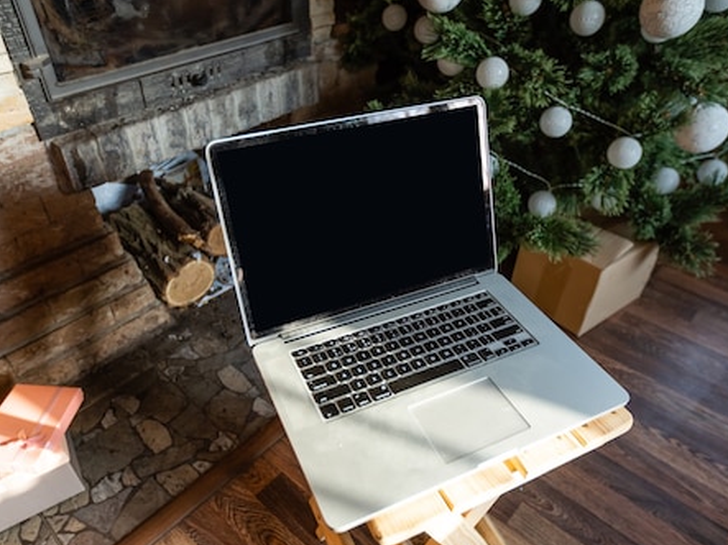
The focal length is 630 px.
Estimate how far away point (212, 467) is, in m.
1.07
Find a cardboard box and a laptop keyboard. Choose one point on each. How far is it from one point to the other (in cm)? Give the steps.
Cardboard box: at (585, 281), depth ≈ 122.3 cm
Laptop keyboard: at (406, 352), depth ≈ 74.0 cm
Difference in the image plane ≈ 40.4 cm
Depth difference = 122.3 - 74.0 = 48.3 cm
Total distance = sqrt(difference in the image plane^2 + depth difference^2) = sqrt(40.4^2 + 48.3^2) = 63.0 cm
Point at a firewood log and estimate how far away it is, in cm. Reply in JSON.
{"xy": [163, 258], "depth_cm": 121.9}
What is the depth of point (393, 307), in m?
0.79
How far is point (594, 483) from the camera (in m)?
1.05
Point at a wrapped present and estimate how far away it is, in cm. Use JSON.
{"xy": [10, 488], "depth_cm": 93.2}
